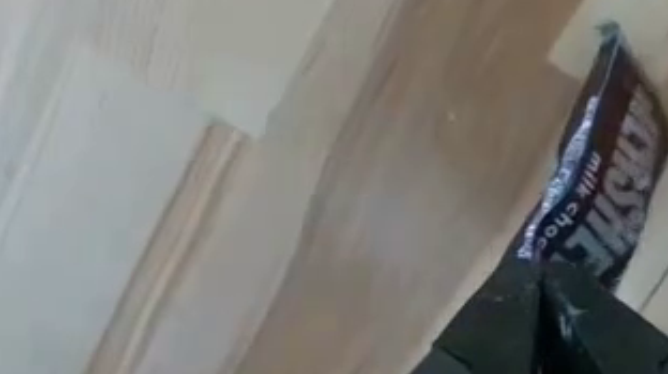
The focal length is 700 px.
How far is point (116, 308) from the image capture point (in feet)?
0.59

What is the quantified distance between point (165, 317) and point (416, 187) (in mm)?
69

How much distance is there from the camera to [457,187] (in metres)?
0.15

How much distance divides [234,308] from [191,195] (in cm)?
2.9

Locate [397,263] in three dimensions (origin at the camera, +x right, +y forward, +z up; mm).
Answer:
(15, 162, -18)

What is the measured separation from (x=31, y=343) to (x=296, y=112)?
9.1cm

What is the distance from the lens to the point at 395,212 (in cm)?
15.8

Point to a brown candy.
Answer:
(598,191)

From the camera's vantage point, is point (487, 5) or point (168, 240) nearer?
point (487, 5)

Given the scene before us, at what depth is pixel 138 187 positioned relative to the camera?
0.17 meters

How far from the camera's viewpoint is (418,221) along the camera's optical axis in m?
0.16

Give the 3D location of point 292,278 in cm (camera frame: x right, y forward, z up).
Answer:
(-0.9, 16.8, -2.1)

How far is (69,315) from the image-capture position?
183mm

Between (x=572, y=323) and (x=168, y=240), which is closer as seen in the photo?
(x=572, y=323)

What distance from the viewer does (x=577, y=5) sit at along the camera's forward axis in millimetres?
135

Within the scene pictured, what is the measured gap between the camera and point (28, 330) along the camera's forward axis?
18.6cm
